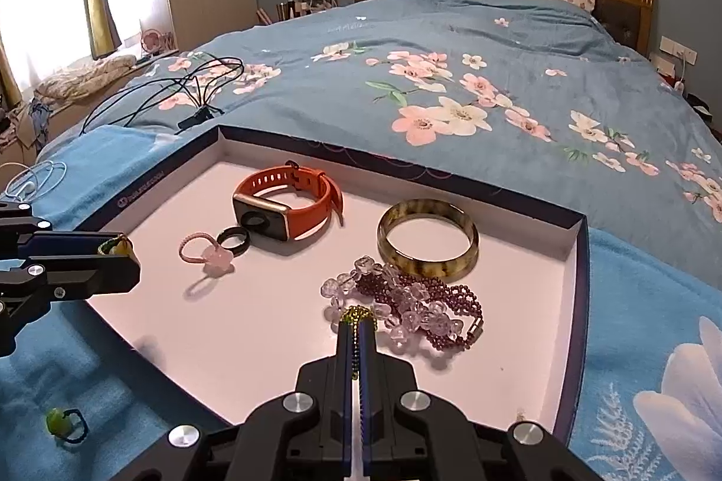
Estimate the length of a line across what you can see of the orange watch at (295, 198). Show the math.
True span ≈ 6.9 cm
Endpoints: (237, 218), (336, 185)
Span in the image = √((336 - 237)² + (218 - 185)²) = 104 px
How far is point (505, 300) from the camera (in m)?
0.186
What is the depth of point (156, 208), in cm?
26.0
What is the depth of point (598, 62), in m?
1.019
